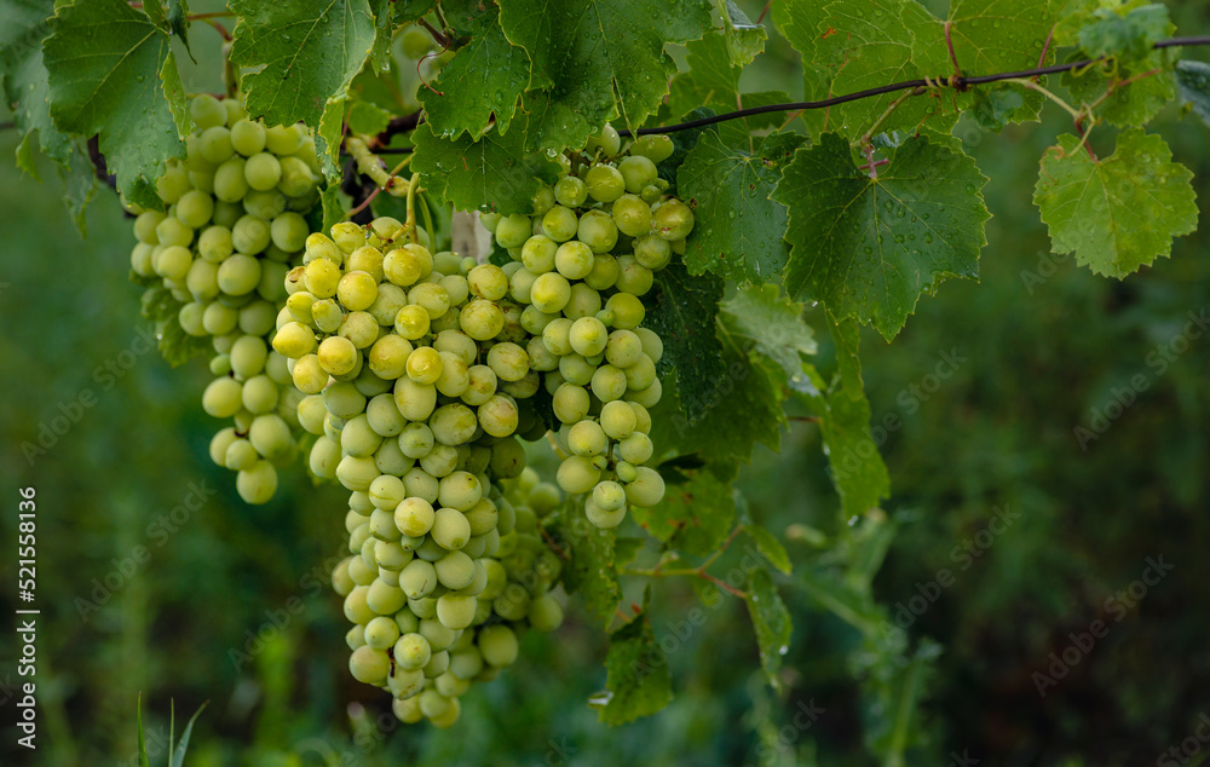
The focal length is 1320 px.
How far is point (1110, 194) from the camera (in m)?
0.571
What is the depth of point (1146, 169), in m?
0.560
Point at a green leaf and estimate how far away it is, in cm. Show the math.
Pixel: (880, 228)
Edges: (793, 247), (984, 206)
Size in the image = √((984 - 793)² + (247 - 206)²) = 195 px
Actual size ≈ 8.5 cm
Depth = focal length · actual size / size in the image = 1320 · 8.5 / 195 = 57.5 cm
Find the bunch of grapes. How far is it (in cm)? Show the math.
Pixel: (422, 457)
Edges: (379, 218), (455, 719)
Size in the image = √((455 - 379)² + (719 - 218)²) = 507 px
Actual size ≈ 21.7 cm
Depth = focal length · actual size / size in the image = 1320 · 21.7 / 507 = 56.5 cm
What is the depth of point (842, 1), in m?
0.581
